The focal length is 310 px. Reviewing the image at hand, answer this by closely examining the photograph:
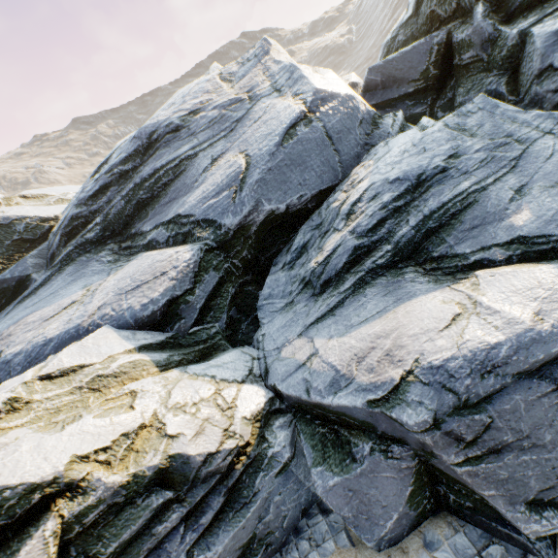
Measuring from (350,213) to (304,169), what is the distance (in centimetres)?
192

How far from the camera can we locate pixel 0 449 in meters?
3.73

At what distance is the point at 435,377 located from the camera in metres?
3.37

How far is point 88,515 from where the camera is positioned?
3.77m

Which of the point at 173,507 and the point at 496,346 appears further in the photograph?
the point at 173,507

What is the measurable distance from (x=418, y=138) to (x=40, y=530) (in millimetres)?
8296

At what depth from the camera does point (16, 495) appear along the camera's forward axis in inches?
139

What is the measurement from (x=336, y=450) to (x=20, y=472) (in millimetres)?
3669

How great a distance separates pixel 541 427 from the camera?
10.2 feet

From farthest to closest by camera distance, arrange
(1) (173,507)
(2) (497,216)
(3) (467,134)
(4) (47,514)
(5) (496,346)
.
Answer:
(3) (467,134) → (2) (497,216) → (1) (173,507) → (4) (47,514) → (5) (496,346)

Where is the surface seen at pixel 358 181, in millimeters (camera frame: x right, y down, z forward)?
(1778, -2175, 6818)

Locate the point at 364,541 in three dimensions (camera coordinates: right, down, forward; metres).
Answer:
(1.07, 3.25, 3.92)

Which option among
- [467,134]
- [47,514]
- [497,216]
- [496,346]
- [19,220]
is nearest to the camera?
[496,346]

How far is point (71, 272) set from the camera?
10.5 metres

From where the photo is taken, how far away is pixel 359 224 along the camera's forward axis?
5.62 metres

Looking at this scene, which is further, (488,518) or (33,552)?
(488,518)

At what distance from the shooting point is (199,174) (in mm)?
9085

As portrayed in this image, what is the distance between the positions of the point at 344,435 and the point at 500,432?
70.3 inches

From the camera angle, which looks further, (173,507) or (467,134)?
(467,134)

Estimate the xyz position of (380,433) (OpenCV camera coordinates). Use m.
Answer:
(1.22, 1.84, 3.73)

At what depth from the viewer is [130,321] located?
593 centimetres

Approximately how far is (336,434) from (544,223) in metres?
3.85

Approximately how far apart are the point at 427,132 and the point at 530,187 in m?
2.63
